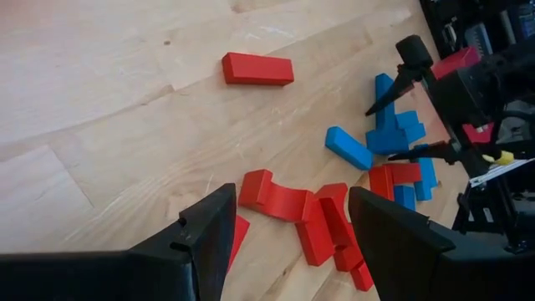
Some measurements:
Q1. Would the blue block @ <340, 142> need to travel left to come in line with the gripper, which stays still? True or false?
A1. True

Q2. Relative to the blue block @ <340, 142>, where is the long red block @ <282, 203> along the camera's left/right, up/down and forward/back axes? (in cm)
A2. 7.2 cm to the left, then 5.9 cm down, then 7.1 cm back

